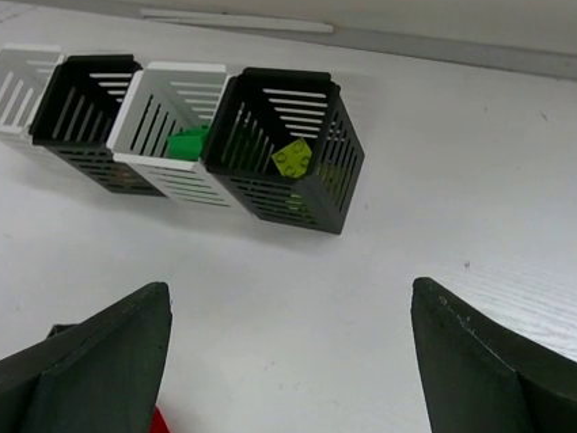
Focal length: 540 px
Is the white bin at pixel (173,97) neither left of the centre nor in the exact middle of the photo?
A: no
B: yes
=> A
Splitting the image down the middle and listing items per half, on which half's list, right or left, does the white bin at pixel (173,97) not appear?
A: right
B: left
=> A
